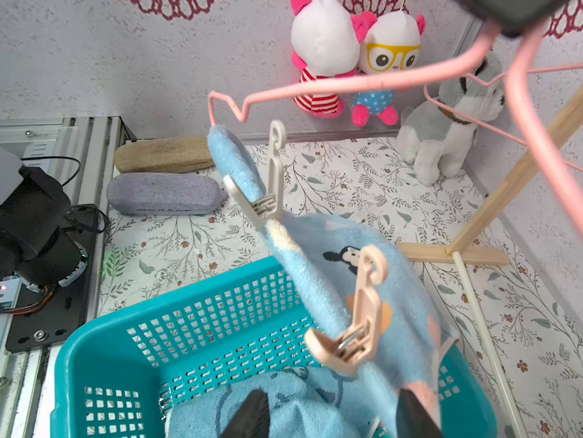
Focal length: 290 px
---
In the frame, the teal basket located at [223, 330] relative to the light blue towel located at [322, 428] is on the left.
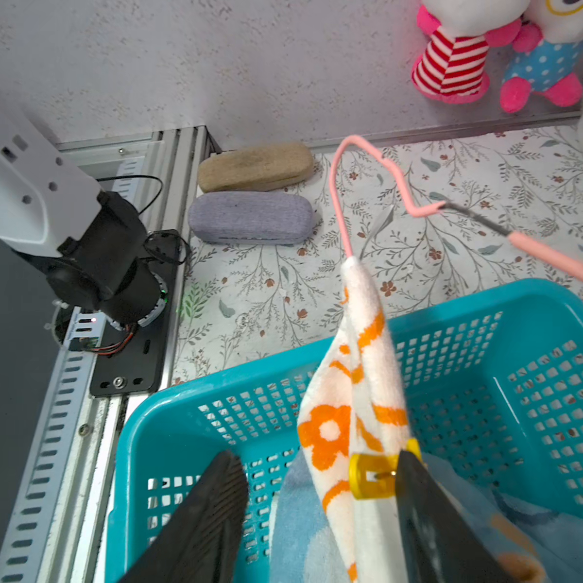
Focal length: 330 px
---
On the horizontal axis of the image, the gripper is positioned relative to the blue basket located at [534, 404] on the left.
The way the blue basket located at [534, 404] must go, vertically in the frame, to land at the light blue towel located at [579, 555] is down.
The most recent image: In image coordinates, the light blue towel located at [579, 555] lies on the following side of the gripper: right.
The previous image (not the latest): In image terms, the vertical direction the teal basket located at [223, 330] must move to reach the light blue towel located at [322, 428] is down.
